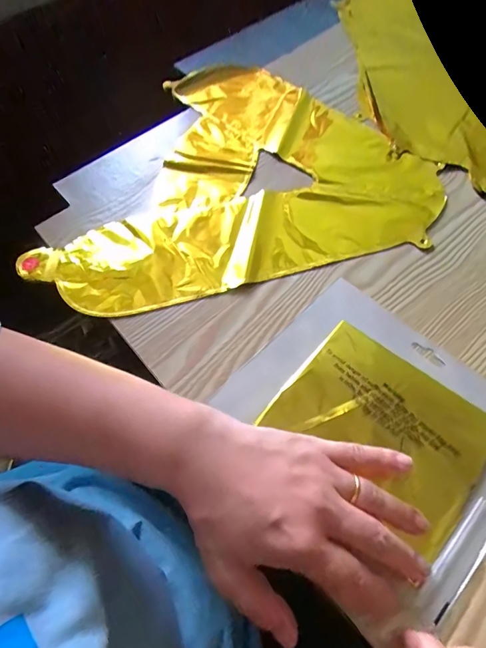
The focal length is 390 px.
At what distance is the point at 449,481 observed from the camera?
26.3 centimetres

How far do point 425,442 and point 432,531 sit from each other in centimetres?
5.6

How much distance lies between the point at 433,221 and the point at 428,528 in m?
0.28

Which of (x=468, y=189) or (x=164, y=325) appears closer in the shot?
(x=164, y=325)

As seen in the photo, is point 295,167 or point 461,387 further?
point 295,167

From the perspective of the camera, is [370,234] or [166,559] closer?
[166,559]

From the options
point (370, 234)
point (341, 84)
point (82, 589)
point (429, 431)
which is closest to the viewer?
point (82, 589)

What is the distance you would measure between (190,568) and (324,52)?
25.32 inches

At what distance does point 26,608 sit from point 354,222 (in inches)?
14.51

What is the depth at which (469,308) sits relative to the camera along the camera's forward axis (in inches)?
13.17

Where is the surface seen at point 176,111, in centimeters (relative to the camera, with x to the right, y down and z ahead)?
(-8.2, -26.3, 48.2)

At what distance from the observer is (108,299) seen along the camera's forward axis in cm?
34.4

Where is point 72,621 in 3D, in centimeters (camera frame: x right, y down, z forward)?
(-8.6, 15.0, 19.6)

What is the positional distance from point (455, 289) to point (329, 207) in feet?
0.46

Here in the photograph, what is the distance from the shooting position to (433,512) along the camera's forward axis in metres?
0.25

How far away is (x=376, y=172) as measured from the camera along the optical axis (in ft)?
1.37

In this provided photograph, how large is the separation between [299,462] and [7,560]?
0.506 feet

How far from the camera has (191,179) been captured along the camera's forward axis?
39.9 centimetres

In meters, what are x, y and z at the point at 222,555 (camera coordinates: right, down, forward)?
(-0.011, 0.127, 0.213)

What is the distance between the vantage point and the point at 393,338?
32.1cm

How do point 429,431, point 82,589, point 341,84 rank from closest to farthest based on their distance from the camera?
point 82,589, point 429,431, point 341,84

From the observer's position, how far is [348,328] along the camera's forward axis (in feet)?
1.05

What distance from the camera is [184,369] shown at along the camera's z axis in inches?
12.32
